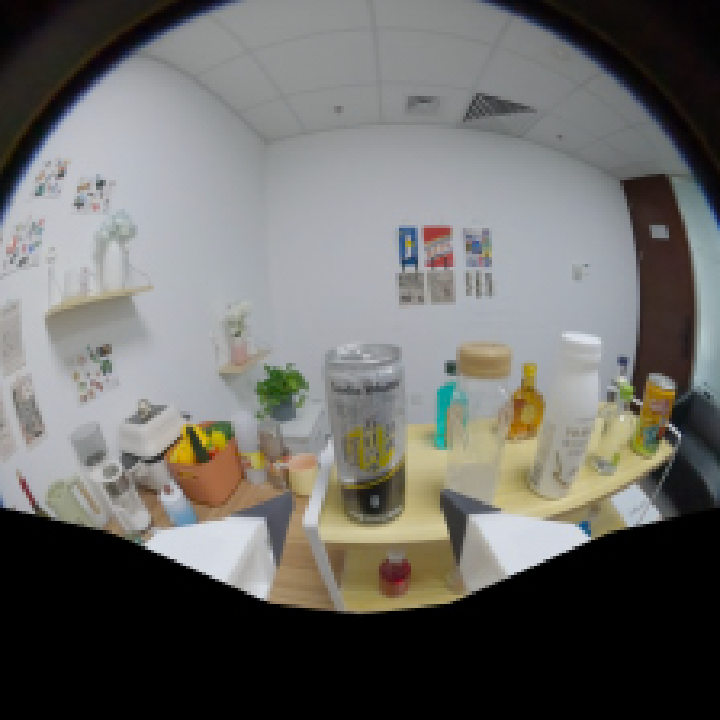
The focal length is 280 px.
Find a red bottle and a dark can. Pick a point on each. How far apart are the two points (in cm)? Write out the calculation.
Red bottle: pixel (396, 570), depth ~ 24.6 cm
Dark can: pixel (364, 384), depth ~ 16.7 cm
Offset in the image plane ~ 22.2 cm
Depth offset = 24.6 - 16.7 = 7.9 cm
Straight-line distance = sqrt(offset in the image plane**2 + depth offset**2) = sqrt(22.2**2 + 7.9**2) = 23.6 cm
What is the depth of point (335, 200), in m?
1.755
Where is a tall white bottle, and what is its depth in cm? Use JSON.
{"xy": [567, 422], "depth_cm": 17.4}
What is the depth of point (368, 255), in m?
1.853
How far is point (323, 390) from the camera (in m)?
2.156
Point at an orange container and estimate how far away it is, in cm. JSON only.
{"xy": [213, 483], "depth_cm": 59.3}
